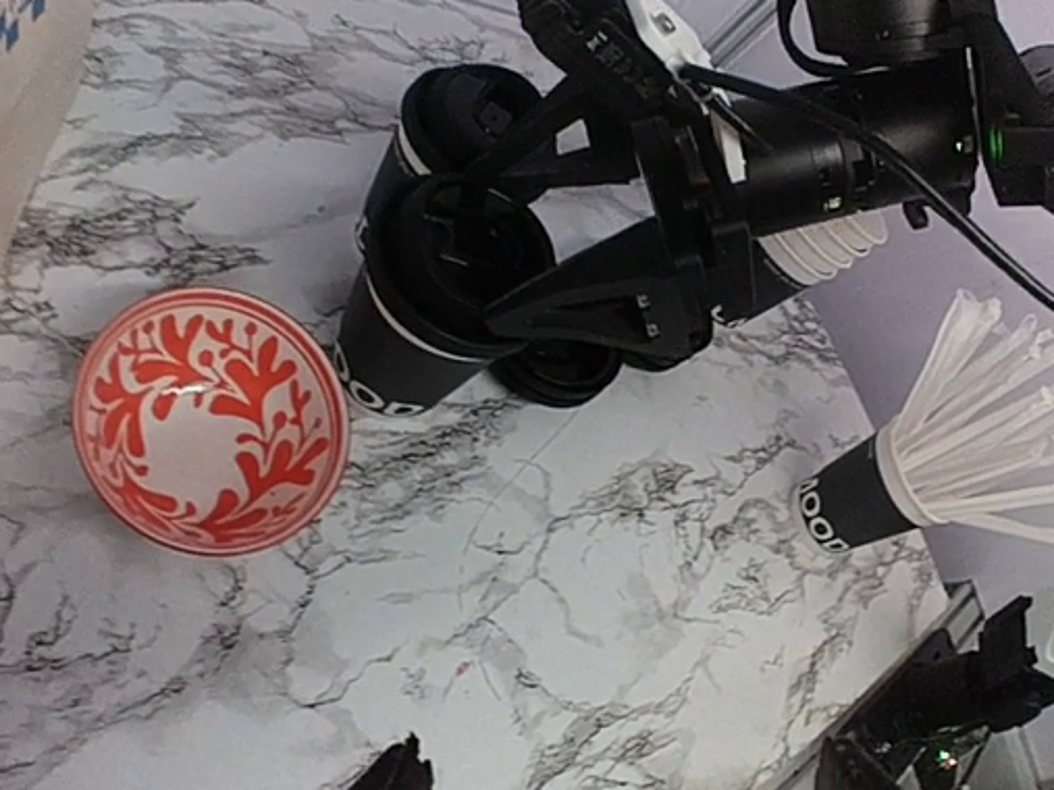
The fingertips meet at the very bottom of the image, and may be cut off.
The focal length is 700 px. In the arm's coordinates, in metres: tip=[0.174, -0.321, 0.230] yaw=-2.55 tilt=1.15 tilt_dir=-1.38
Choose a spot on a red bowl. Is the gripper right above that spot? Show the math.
Red bowl: pixel (208, 406)
Going straight down, the gripper lands at: (265, 773)
Gap right in the picture ≈ -0.058 m
Gap up in the picture ≈ 0.150 m
Picture right, in the arm's axes = (cos(yaw), sin(yaw)) = (cos(-2.55), sin(-2.55)) = (-0.830, -0.558)
Picture up, in the arm's axes = (-sin(yaw), cos(yaw)) = (0.558, -0.830)
Move = gap right × picture right + gap up × picture up = -0.058 × (-0.830, -0.558) + 0.150 × (0.558, -0.830) = (0.132, -0.092) m
New position = tip + move = (0.174, -0.321) + (0.132, -0.092) = (0.306, -0.413) m
Distance to move = √(0.132² + (-0.092)²) = 0.161 m
Lined up (within 0.02 m)? 0.161 ≥ 0.02, so no
